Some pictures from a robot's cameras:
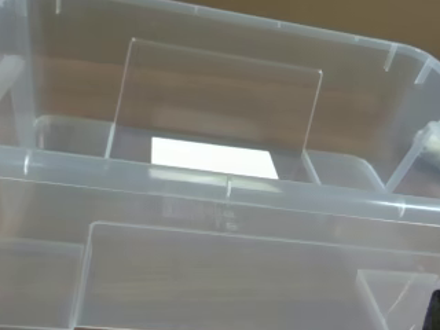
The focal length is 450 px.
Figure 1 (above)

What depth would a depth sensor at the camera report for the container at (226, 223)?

Roughly 20.5 cm.

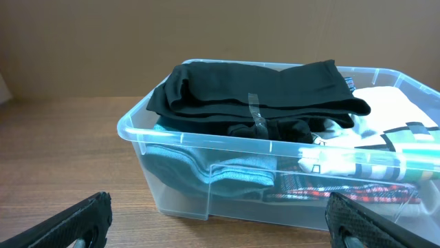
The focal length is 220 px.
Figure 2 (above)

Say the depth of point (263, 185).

Roughly 23.2 cm.

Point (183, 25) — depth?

Roughly 51.8 cm.

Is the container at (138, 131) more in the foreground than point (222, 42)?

Yes.

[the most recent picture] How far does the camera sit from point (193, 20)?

Roughly 51.4 cm.

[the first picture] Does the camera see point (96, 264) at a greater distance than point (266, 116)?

No.

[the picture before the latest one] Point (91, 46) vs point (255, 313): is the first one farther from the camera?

Yes.

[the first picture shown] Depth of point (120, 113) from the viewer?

Roughly 44.0 cm.

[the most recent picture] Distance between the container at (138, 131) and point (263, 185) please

Roughly 13.6 cm.

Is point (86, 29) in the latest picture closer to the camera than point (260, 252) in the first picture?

No.

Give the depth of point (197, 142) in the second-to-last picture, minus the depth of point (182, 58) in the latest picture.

-10.8 cm.

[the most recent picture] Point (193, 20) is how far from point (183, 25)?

Roughly 2.7 cm.

